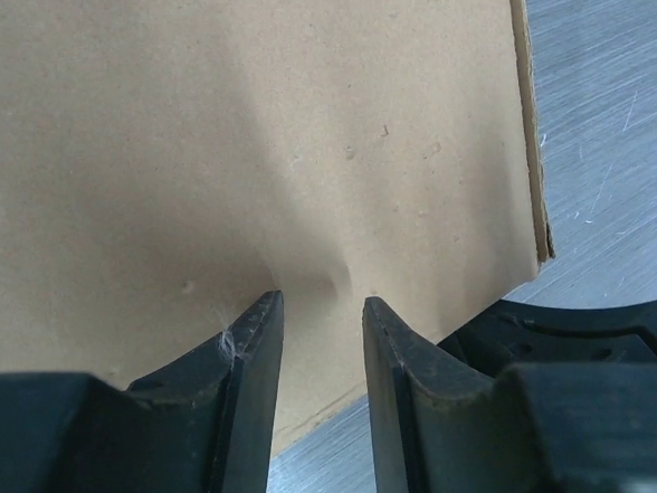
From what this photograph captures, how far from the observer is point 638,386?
3.4 centimetres

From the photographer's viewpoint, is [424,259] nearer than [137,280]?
No

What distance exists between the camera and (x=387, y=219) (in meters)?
0.163

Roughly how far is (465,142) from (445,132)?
0.012 meters

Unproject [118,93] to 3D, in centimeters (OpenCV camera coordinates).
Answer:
(-5.5, -4.0, 11.3)

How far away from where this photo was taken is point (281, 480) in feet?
0.818

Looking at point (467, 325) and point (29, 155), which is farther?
point (467, 325)

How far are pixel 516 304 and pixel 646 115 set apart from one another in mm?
222

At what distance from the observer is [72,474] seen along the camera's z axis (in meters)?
0.035

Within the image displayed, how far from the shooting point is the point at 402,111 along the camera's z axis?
0.538 ft

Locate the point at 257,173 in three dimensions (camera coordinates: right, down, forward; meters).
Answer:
(-0.022, -0.023, 0.136)

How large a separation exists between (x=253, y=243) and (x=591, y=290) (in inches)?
12.58

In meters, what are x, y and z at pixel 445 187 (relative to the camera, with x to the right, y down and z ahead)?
(0.047, -0.024, 0.177)

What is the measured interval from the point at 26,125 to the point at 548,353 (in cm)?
18.6

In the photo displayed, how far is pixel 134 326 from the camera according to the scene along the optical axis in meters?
0.126

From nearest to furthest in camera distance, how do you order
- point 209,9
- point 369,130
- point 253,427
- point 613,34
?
1. point 253,427
2. point 209,9
3. point 369,130
4. point 613,34

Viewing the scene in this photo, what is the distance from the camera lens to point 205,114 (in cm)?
12.5

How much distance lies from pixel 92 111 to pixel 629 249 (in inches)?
15.82

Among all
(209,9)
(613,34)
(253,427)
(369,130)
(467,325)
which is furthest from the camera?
(613,34)

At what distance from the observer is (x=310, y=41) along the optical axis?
13.8 cm

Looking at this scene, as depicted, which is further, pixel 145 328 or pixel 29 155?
pixel 145 328

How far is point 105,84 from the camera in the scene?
111 millimetres
